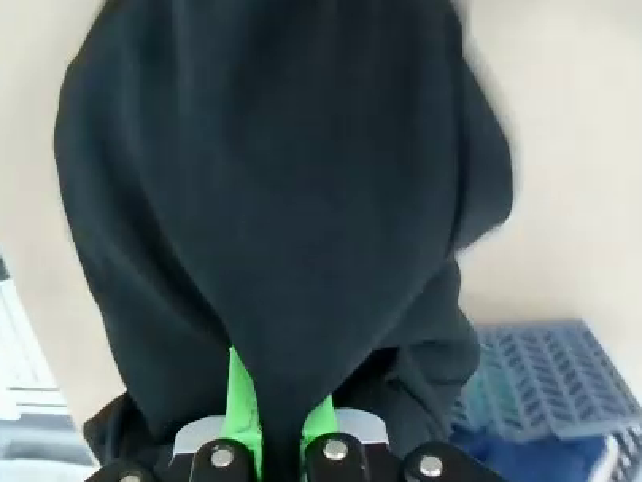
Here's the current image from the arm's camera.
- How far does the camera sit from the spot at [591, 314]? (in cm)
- 43.2 cm
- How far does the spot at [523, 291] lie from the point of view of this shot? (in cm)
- 42.2 cm
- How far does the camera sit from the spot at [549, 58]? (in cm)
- 33.4 cm
